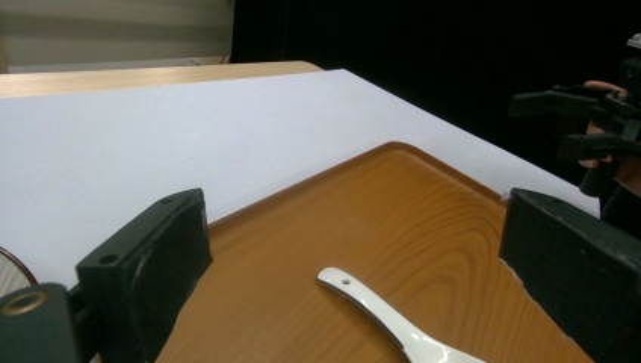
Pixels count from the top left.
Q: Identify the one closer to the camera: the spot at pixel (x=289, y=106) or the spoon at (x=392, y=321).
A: the spoon at (x=392, y=321)
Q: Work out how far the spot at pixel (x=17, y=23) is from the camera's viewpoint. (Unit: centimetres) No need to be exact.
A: It's roughly 106 centimetres from the lens.
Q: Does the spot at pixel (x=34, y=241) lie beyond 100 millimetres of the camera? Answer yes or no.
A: yes
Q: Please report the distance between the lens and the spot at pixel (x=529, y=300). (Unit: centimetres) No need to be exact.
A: Estimated at 26 centimetres.
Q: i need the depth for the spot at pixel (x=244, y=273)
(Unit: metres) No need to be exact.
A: Somewhere near 0.21 metres.
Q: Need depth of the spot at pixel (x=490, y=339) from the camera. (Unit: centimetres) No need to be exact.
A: Roughly 22 centimetres.
